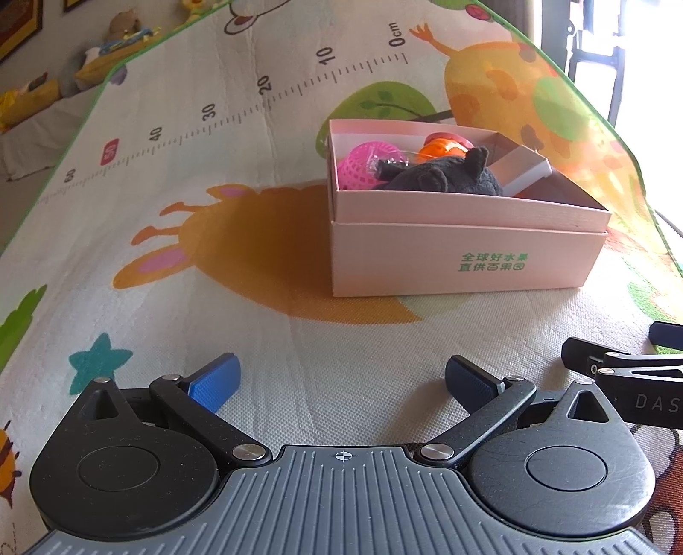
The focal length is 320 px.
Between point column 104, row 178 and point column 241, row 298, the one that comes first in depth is point column 241, row 298.
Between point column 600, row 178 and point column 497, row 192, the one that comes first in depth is point column 497, row 192.
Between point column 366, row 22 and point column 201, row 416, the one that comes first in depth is point column 201, row 416.
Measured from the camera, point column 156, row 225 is 0.254 m away.
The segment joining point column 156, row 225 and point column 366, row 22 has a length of 0.396 m.
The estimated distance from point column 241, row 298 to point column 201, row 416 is 0.123 m.
